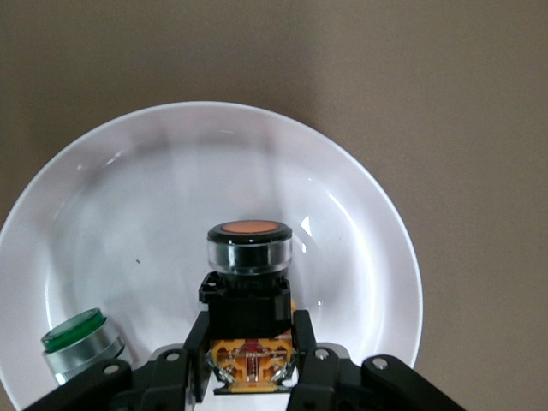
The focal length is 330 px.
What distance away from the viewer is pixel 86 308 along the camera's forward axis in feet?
0.49

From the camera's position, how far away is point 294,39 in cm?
14.4

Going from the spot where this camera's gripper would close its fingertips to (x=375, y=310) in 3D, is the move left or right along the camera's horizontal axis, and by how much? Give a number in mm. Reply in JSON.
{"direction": "right", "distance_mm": 57}

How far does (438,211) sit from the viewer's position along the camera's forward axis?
0.515 feet

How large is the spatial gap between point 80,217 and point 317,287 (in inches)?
4.34

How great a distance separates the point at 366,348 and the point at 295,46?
0.14m

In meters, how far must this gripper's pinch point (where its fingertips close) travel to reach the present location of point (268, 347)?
0.04

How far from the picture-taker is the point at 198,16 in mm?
141

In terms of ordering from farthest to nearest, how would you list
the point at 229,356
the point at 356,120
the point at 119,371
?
the point at 356,120
the point at 229,356
the point at 119,371

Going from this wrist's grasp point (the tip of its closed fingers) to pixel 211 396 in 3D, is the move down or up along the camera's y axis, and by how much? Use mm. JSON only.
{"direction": "down", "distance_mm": 32}

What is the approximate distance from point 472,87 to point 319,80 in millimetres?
70

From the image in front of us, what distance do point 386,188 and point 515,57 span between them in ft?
0.27

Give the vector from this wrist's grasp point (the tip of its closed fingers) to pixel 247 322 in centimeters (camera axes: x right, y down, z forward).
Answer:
(0.0, -1.5, -3.7)

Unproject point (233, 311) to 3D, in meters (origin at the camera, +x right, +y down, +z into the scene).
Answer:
(-0.016, 0.040, 0.127)

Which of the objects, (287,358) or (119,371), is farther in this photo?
(287,358)

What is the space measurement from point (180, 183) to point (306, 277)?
7.1 centimetres

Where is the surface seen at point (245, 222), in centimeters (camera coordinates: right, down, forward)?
(-1.3, 0.7, 14.6)

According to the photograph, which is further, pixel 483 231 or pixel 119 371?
pixel 483 231

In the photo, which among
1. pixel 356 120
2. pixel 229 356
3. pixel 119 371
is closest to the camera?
pixel 119 371

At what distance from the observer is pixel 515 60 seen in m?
0.15

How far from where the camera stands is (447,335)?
16.6 cm

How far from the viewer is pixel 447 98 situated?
15.0cm

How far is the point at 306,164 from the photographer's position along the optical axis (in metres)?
0.14

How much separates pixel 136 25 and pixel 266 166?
0.269 feet

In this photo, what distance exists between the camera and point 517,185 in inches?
6.17

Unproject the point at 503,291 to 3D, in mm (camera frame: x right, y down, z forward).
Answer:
(114, 42, 164)
